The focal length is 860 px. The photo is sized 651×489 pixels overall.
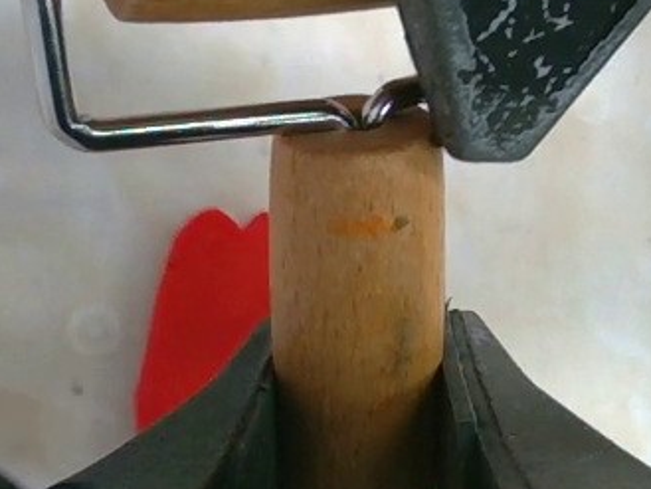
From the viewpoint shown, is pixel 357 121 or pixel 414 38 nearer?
pixel 414 38

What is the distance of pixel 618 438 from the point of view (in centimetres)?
23.0

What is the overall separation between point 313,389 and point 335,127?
34mm

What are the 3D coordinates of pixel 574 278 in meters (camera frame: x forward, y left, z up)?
(0.237, -0.070, -0.009)

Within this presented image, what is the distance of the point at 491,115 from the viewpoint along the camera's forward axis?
92 millimetres

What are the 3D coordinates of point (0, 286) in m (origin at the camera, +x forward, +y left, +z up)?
(0.198, 0.073, -0.009)

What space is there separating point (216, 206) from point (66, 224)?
1.40 inches

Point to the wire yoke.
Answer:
(115, 121)

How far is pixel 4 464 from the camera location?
0.624 feet

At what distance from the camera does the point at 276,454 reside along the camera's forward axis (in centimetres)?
9.1

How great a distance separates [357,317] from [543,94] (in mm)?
35

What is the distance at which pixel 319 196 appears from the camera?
0.336 feet

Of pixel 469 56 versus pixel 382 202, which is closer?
pixel 469 56

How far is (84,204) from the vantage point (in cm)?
20.6

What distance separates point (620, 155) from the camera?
250 millimetres

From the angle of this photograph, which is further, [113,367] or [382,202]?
[113,367]

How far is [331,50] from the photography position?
23.2 cm

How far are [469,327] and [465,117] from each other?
59 mm
